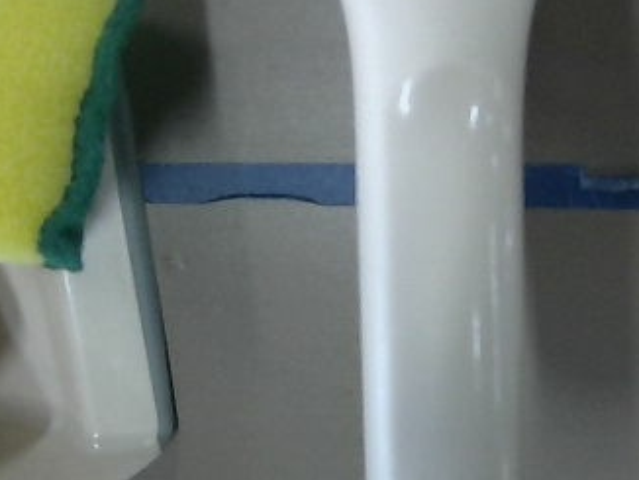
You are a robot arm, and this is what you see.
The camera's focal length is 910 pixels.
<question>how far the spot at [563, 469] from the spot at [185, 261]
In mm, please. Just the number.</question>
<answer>102</answer>
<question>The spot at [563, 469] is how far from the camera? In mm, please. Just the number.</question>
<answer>211</answer>
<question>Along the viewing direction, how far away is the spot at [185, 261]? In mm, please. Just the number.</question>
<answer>216</answer>
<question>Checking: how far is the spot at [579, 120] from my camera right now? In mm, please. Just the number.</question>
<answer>174</answer>
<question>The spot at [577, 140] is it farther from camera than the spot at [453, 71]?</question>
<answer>yes</answer>
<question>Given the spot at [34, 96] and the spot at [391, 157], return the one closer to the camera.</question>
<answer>spot at [391, 157]</answer>
